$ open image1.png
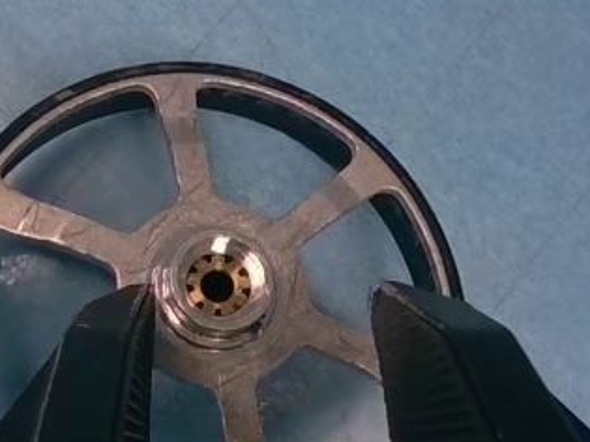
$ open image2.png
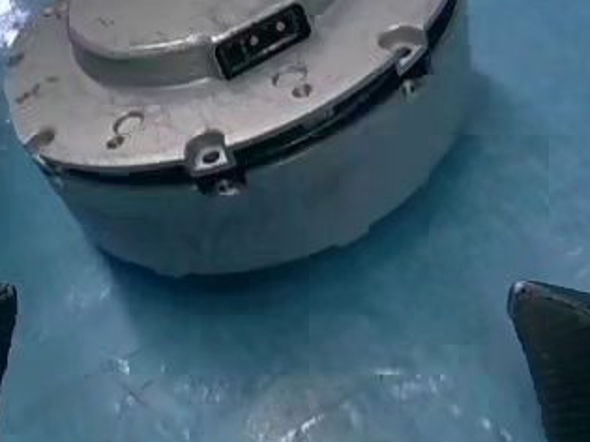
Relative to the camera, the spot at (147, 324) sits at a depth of fourteen centimetres.
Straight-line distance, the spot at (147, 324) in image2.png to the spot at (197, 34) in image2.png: six centimetres.
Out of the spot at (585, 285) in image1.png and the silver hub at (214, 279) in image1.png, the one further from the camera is the spot at (585, 285) in image1.png.
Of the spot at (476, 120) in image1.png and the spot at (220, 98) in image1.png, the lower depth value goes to the spot at (220, 98) in image1.png.
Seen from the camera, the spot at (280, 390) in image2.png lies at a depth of thirteen centimetres.
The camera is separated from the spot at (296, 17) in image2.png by twelve centimetres.
